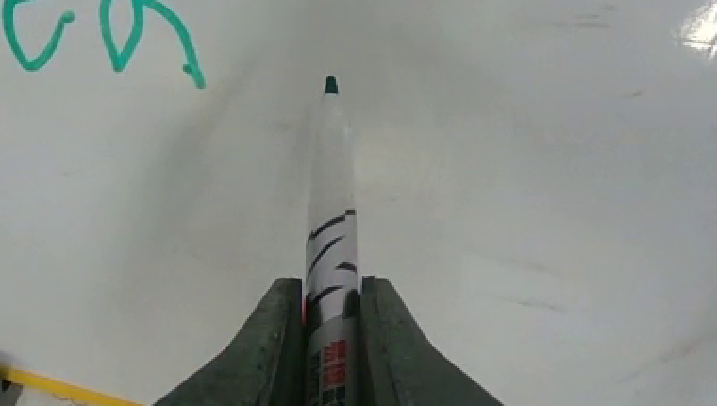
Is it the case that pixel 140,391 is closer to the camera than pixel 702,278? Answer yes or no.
no

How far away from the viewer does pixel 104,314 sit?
28.2 centimetres

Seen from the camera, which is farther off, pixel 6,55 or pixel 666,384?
pixel 666,384

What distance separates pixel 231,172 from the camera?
25.2 centimetres

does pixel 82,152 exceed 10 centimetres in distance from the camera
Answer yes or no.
yes

